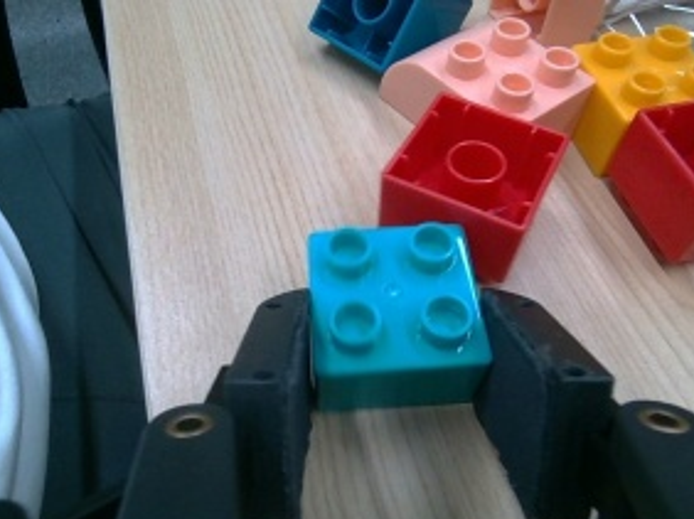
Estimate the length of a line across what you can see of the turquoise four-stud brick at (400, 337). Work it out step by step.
Actual size ≈ 3.5 cm
Edge pixels: (394, 226), (404, 403)
Size in the image = √((404 - 394)² + (403 - 226)²) = 177 px
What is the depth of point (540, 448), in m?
0.071
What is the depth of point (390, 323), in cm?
8.6
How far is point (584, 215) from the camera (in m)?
0.136
